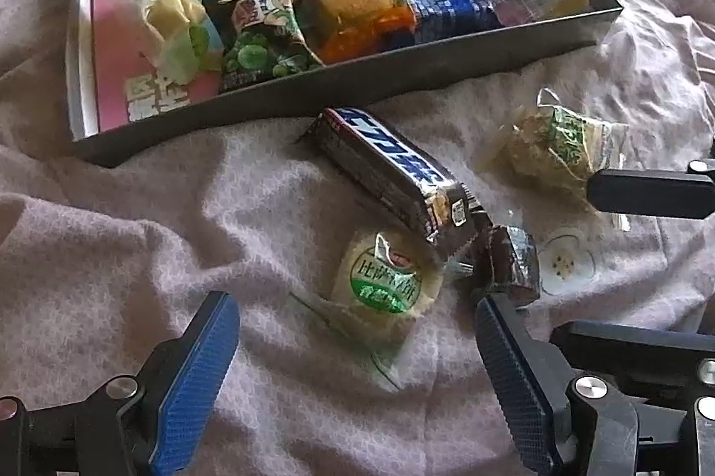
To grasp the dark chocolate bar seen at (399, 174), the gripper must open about 1 inch.
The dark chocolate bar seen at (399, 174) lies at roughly 6 inches from the camera.
